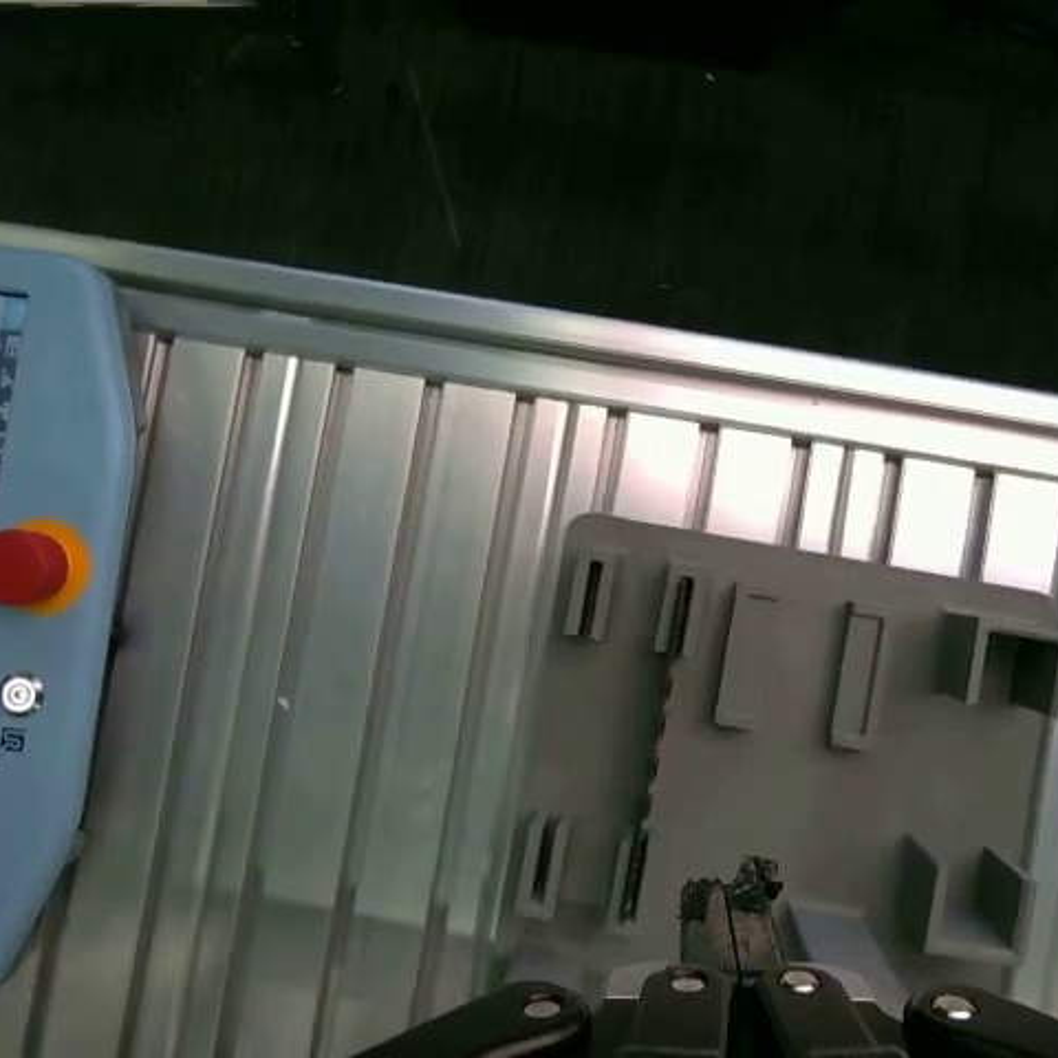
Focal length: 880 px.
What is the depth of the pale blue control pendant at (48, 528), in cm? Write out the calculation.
Physical size ≈ 25.4 cm
Edge pixels: (48, 254), (48, 900)
Apparent size = 900 - 254 = 646 px
Distance from the camera = focal length * physical size / apparent size = 880 * 25.4 / 646 = 34.6 cm
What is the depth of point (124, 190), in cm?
120.4
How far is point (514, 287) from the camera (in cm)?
119.2
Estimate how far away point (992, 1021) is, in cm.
11.1
